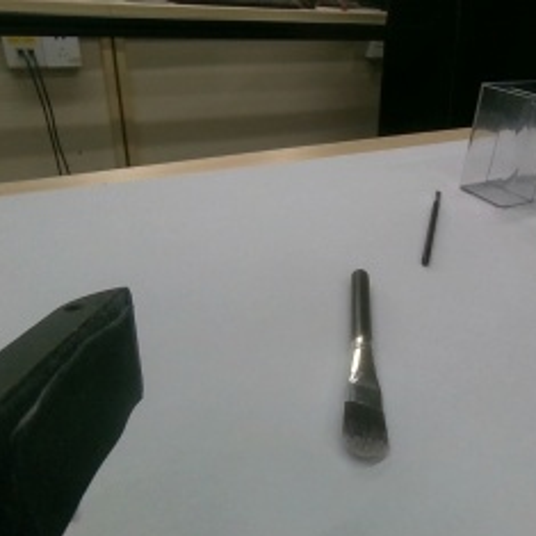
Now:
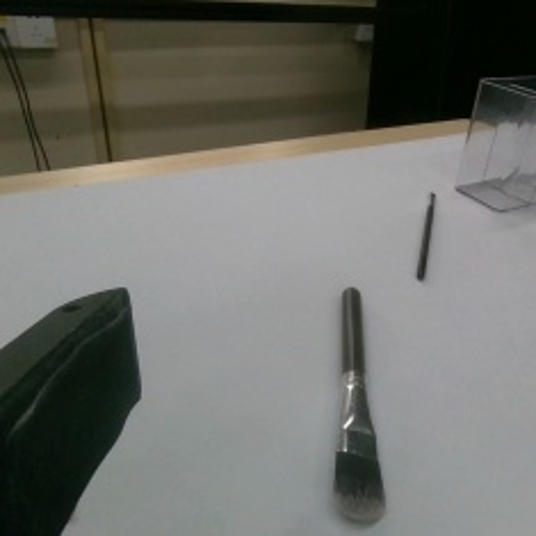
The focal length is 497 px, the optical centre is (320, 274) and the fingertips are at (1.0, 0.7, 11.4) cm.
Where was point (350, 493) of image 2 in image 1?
[356, 435]
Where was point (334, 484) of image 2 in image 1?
[342, 429]
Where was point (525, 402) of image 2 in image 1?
[524, 370]
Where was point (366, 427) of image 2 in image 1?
[372, 383]
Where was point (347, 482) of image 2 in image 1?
[354, 425]
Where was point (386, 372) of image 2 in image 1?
[392, 344]
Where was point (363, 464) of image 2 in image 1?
[369, 413]
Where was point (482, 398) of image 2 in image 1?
[482, 365]
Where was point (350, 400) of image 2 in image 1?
[358, 361]
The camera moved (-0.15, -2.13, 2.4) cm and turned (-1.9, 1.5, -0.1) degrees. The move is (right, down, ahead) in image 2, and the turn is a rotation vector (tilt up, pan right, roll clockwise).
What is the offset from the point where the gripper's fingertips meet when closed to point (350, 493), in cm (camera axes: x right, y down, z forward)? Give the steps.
Match in image 1: (356, 435)
Lens distortion: small
Without the rotation = (356, 435) rotated by (1.9, -1.5, 0.1) degrees = (342, 417)
Parallax in y = 417 - 493 = -76 px
Pixels from centre = 417 - 274 = 143 px
Depth = (focal length · move down - pixels from centre · move ahead) / parallax = (497 · (-2.13) - 143 · 2.4) / (-76) = (-1058.61 - 343.2) / (-76) = -1401.81 / (-76) = 18.4 cm
Right of the camera = (x - centre x) · depth / focal length = (350 - 320) · 18.4 / 497 = 1.1 cm
Down from the camera = (y - centre y) · depth / focal length = (493 - 274) · 18.4 / 497 = 8.1 cm
Offset = (right, down, depth) - fingertips = (1.1, 8.1, 18.4) - (1.0, 0.7, 11.4) = (0.1, 7.4, 7.0) cm
Would closing now pinch that exact spot? no
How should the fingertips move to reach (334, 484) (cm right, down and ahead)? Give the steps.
Match in image 1: (342, 429)
Lens distortion: small
Without the rotation = (342, 429) rotated by (1.9, -1.5, 0.1) degrees = (329, 411)
Parallax in y = 411 - 484 = -73 px
Pixels from centre = 411 - 274 = 137 px
Depth = (focal length · move down - pixels from centre · move ahead) / parallax = (497 · (-2.13) - 137 · 2.4) / (-73) = (-1058.61 - 328.8) / (-73) = -1387.41 / (-73) = 19.0 cm
Right of the camera = (x - centre x) · depth / focal length = (334 - 320) · 19.0 / 497 = 0.5 cm
Down from the camera = (y - centre y) · depth / focal length = (484 - 274) · 19.0 / 497 = 8.0 cm
Offset = (right, down, depth) - fingertips = (0.5, 8.0, 19.0) - (1.0, 0.7, 11.4) = (-0.5, 7.3, 7.6) cm
Would closing now pinch that exact spot? no
